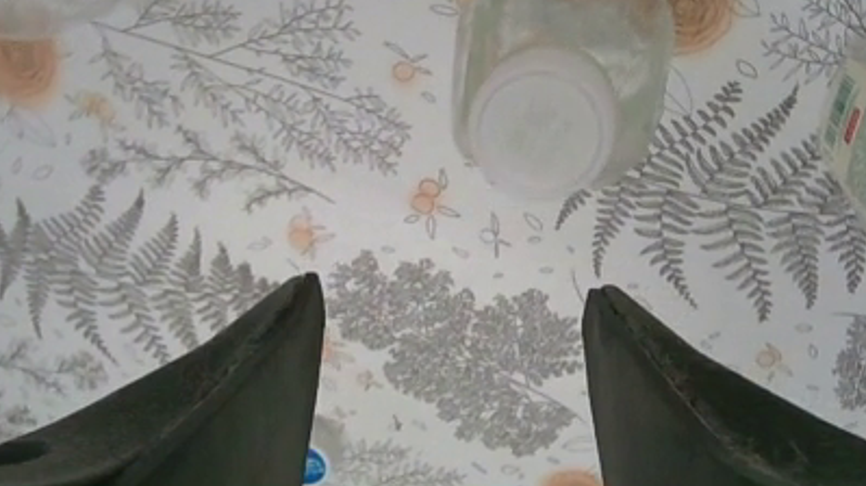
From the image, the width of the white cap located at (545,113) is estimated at 1.2 inches.
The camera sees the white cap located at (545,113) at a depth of 7.2 inches.
